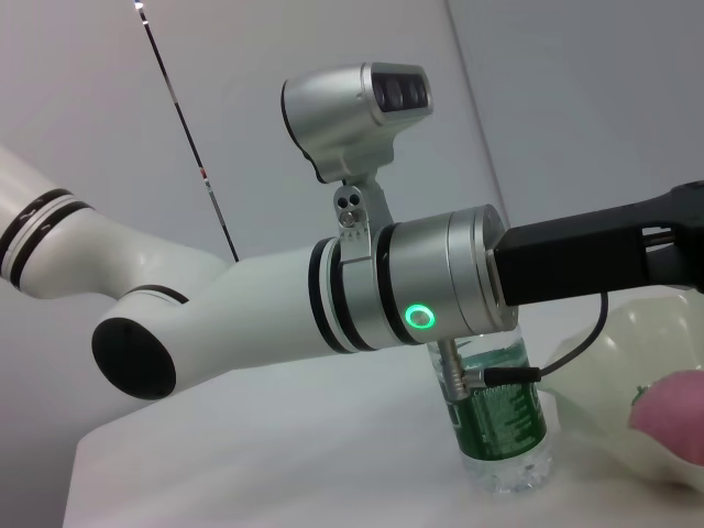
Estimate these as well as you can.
Which of these is closer to the viewer: the point at x=369, y=212 or the pale fruit plate at pixel x=616, y=385?
The point at x=369, y=212.
